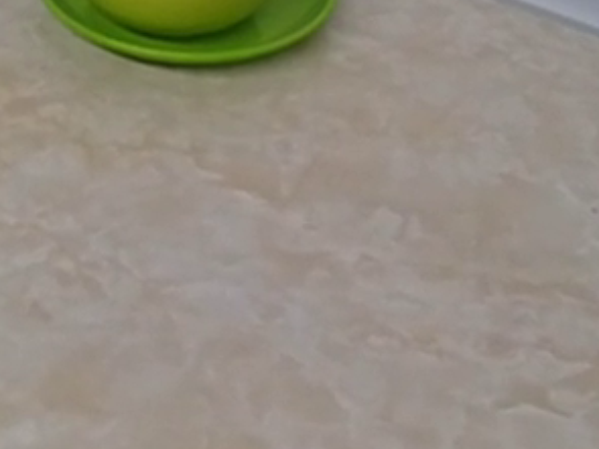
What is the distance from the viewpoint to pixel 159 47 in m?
0.469

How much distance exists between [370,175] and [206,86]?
0.298 ft

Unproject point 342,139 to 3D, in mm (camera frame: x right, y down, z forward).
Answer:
(19, -38, 459)

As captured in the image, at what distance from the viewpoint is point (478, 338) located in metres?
0.385

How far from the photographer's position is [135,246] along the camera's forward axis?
1.299 feet

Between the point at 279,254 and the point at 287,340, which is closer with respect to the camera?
the point at 287,340

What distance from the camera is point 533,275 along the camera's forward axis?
16.25 inches

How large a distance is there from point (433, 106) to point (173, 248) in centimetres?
15.6

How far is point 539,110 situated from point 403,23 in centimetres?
8.9

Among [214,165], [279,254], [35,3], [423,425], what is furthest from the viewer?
[35,3]

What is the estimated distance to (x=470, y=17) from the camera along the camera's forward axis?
54.9 cm

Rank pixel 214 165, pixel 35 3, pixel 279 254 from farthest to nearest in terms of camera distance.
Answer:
pixel 35 3 → pixel 214 165 → pixel 279 254

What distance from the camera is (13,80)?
462 mm

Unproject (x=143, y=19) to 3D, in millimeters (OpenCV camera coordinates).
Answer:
(-71, -94, 467)

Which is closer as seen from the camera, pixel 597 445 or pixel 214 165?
pixel 597 445

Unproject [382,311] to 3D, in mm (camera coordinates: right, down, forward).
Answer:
(31, 33, 388)

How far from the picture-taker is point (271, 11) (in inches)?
20.00

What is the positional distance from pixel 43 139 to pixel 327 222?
12.7 centimetres

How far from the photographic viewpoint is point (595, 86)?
20.41 inches

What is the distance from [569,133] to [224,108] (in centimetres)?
16.4

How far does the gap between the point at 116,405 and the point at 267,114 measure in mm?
173

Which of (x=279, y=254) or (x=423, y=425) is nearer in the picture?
(x=423, y=425)

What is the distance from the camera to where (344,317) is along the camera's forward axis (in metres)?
0.383
